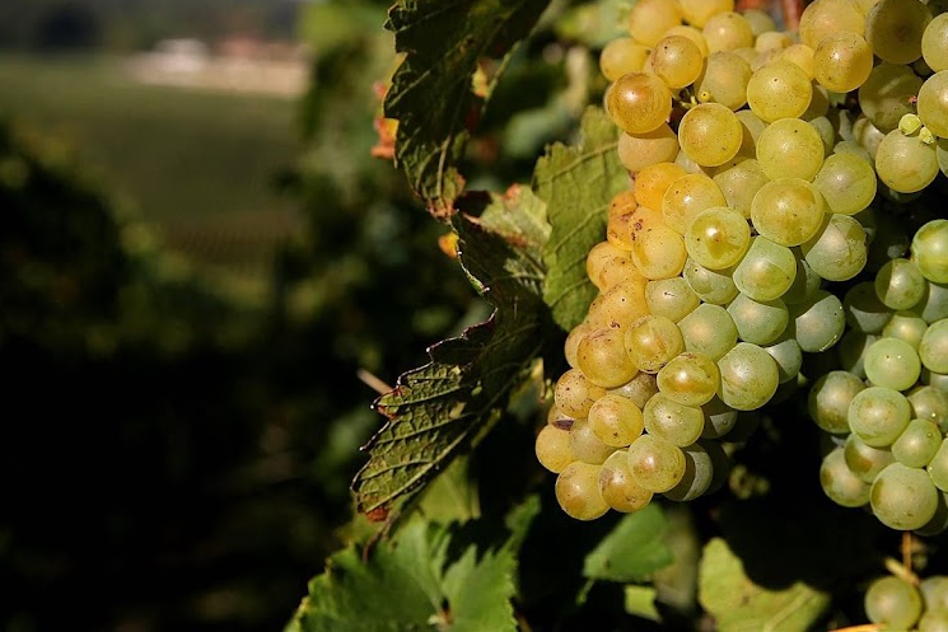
For this image, determine the depth of the yellow ripe grape at pixel (789, 211). A rough figure will do.
Answer:
Around 234 millimeters.
Give me the range from the camera to the bunch of grapes at pixel (792, 235). A rough figure will do.
Answer:
Roughly 235 millimeters.
What width must the gripper clear to close on the yellow ripe grape at pixel (789, 211)? A rough figure will do.
Answer:
14 millimeters
